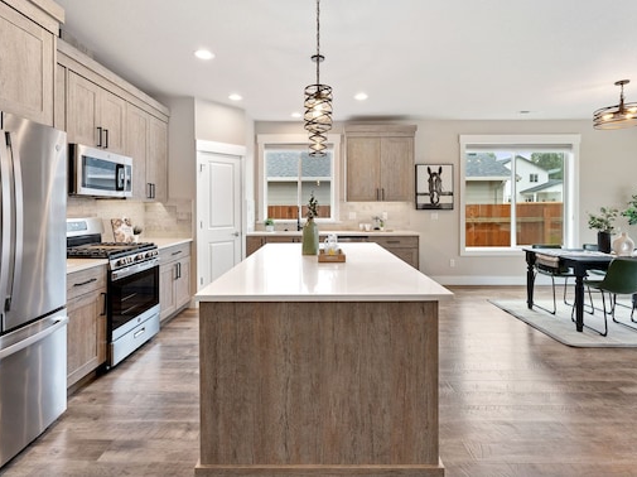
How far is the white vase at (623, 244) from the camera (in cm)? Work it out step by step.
Edges: (623, 232), (623, 256)
Real span ~ 25.5 cm
Span in pixels = 256 - 232 = 24 px
Focal length ~ 370 px
Depth = focal length * real span / span in pixels = 370 * 25.5 / 24 = 393.1 cm
